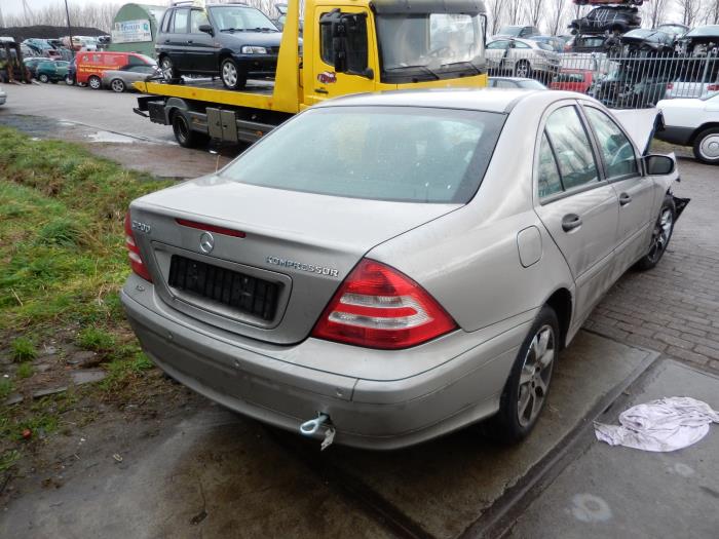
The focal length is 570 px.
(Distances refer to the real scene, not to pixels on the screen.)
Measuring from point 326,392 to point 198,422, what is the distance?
1.26m

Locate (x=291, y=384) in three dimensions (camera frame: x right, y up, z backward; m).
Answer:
(-0.25, -0.42, -2.05)

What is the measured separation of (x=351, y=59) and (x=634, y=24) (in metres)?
22.1

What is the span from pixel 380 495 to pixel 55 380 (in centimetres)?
206

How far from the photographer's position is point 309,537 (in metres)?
2.23

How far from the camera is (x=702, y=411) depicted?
3.02m

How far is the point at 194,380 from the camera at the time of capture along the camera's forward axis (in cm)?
245

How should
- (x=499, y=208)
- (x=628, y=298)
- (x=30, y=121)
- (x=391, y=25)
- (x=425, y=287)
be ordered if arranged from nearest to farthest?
(x=425, y=287) < (x=499, y=208) < (x=628, y=298) < (x=391, y=25) < (x=30, y=121)

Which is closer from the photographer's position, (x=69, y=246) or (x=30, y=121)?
(x=69, y=246)

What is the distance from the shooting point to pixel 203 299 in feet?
7.77

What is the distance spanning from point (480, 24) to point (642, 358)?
657 cm

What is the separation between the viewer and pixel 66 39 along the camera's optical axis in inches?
2382

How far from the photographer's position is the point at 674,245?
5.96m

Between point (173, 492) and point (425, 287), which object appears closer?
point (425, 287)

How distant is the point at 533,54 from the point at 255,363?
2084 centimetres

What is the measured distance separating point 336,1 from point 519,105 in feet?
19.4

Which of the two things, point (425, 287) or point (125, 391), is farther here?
point (125, 391)

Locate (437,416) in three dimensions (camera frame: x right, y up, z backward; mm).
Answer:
(286, -541, -2086)

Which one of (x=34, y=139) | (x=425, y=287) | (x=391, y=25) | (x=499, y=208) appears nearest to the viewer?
(x=425, y=287)

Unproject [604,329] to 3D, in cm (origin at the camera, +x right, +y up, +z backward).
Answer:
(173, -42, -401)

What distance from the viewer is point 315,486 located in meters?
2.51

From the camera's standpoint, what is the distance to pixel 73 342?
3.70 meters

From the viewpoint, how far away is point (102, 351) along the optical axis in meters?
3.60
